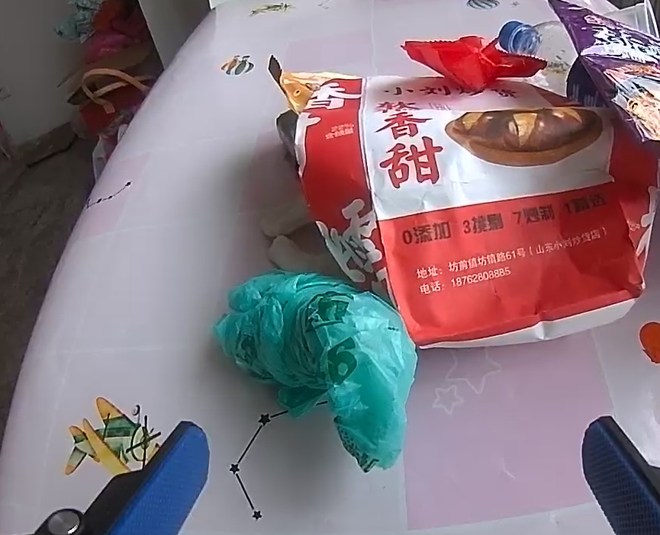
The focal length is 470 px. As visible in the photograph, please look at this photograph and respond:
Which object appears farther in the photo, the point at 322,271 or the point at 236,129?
the point at 236,129

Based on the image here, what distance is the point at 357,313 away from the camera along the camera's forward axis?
0.158 meters

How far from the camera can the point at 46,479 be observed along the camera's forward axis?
191 millimetres

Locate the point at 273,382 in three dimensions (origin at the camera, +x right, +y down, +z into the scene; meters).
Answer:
(-0.026, 0.051, 0.205)

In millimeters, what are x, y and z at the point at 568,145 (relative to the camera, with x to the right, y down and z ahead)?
(103, -55, 181)

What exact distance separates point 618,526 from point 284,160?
28.5 centimetres

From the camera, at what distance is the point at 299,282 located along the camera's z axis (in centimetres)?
19.7

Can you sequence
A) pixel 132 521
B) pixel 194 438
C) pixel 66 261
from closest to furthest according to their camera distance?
pixel 132 521 → pixel 194 438 → pixel 66 261

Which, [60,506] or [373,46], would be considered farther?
[373,46]

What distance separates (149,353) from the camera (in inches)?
8.97

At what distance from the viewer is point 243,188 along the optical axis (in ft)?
0.988

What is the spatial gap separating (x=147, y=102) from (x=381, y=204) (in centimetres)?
36.6

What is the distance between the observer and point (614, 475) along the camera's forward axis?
7.8 centimetres

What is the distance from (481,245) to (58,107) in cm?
209.5

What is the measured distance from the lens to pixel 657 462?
0.448ft

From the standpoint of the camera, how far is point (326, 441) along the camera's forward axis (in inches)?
7.11

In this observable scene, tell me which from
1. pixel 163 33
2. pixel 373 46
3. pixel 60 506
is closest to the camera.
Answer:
pixel 60 506

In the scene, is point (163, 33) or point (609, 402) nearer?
point (609, 402)

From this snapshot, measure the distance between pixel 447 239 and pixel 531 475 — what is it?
99 millimetres

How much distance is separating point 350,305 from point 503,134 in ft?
0.327

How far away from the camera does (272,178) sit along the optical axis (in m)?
0.301

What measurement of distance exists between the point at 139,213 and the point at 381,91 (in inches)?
7.17

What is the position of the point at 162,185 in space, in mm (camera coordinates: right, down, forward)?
(-124, -61, 326)
